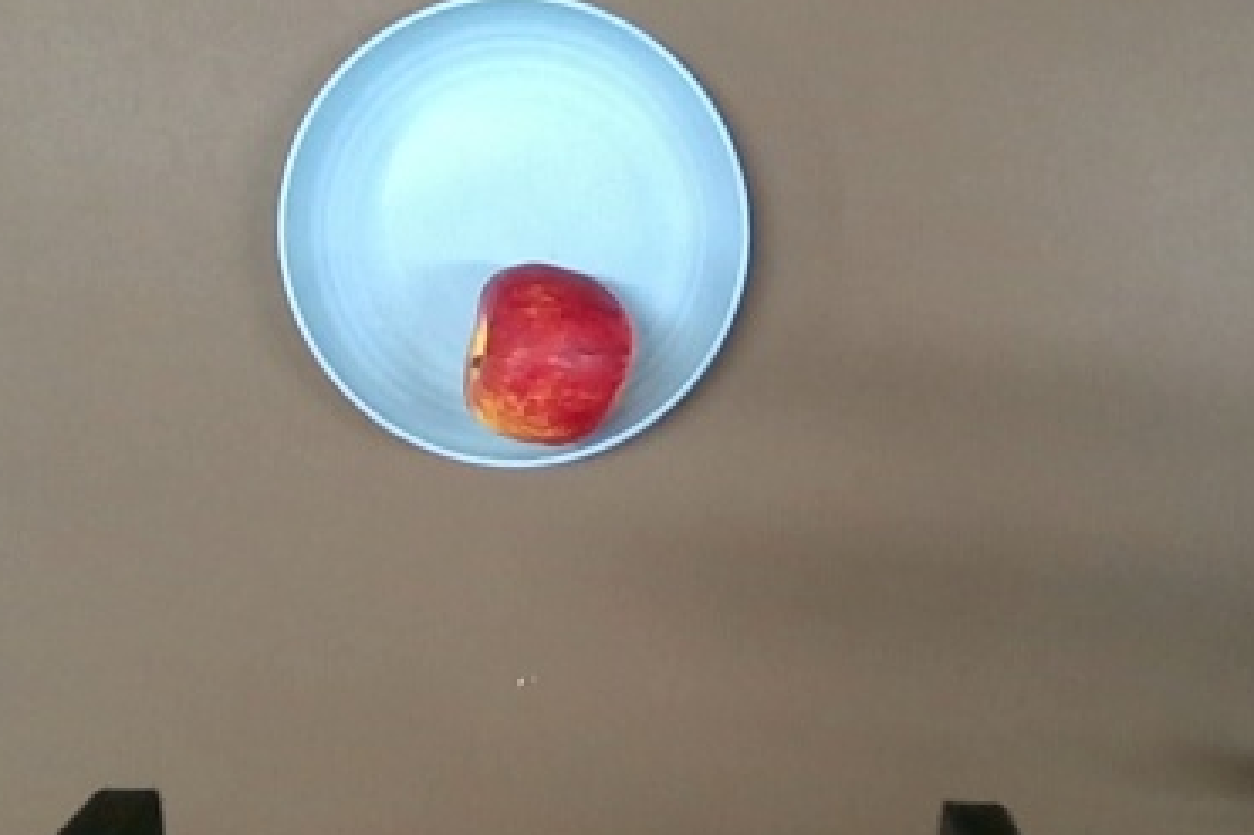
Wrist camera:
Q1. How wide must the gripper open to fit around the apple at (552, 332)? A rough figure will do.
A1. ~61 mm

Q2. How far into the scene is the apple at (552, 332), counting from the camera? A rough figure will do.
A2. ~506 mm

